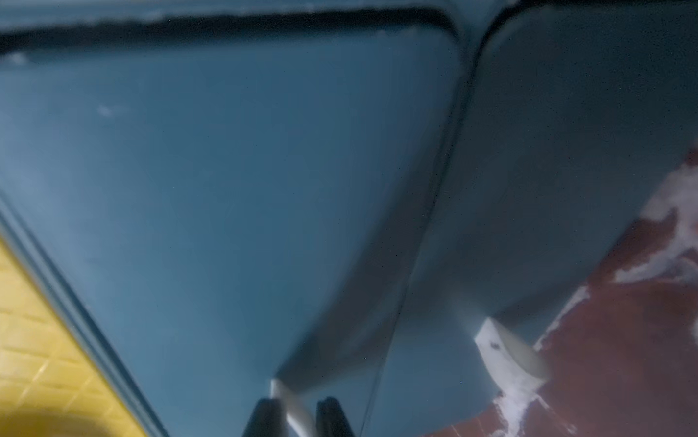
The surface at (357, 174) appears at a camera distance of 6 centimetres.
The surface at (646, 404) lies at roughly 12 centimetres from the camera.
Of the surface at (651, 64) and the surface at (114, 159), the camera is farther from the surface at (651, 64).
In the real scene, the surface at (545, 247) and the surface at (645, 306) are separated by 4 centimetres, point to point.
